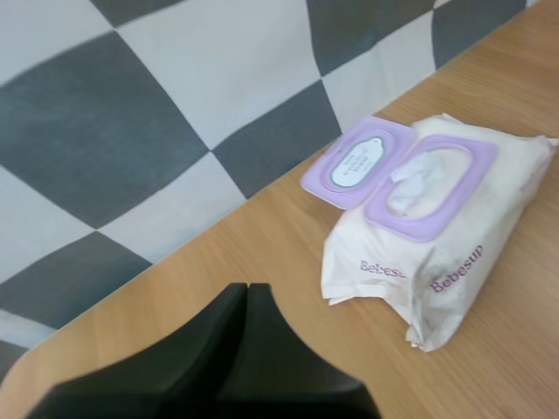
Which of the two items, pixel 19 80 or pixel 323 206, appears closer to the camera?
pixel 19 80

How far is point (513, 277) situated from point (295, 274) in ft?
0.644

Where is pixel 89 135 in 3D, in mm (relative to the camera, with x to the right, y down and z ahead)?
(-185, -69, 318)

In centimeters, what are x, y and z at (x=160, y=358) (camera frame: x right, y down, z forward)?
(-2.6, 3.1, 7.0)

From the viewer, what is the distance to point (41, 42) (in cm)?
26.0

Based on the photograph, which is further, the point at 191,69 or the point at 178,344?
the point at 191,69

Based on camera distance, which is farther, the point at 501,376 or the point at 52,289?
the point at 52,289

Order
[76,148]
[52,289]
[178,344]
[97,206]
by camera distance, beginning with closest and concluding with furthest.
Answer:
[178,344]
[76,148]
[97,206]
[52,289]

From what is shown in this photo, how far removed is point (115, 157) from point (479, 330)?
36.6cm

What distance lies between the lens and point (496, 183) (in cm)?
25.6

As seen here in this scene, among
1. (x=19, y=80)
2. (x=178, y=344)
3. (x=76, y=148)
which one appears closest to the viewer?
(x=178, y=344)

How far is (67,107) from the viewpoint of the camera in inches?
11.66

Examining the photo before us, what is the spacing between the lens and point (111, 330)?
40.5cm

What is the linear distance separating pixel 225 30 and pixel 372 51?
186 millimetres

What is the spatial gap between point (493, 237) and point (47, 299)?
48.8 centimetres

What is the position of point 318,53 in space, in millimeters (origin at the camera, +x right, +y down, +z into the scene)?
(36, -170, 370)

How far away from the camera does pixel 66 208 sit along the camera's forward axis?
0.350m

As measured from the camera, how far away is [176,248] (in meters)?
0.449

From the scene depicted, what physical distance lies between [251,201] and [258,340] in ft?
1.199

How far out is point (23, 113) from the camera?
0.931ft

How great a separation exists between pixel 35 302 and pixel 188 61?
0.347 meters

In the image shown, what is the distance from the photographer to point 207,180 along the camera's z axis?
1.328ft

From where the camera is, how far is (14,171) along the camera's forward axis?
0.307m
